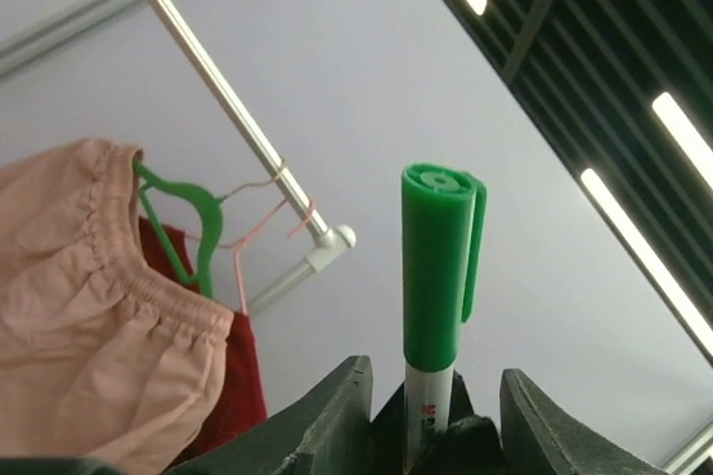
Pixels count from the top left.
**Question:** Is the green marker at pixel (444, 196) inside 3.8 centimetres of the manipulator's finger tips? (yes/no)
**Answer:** no

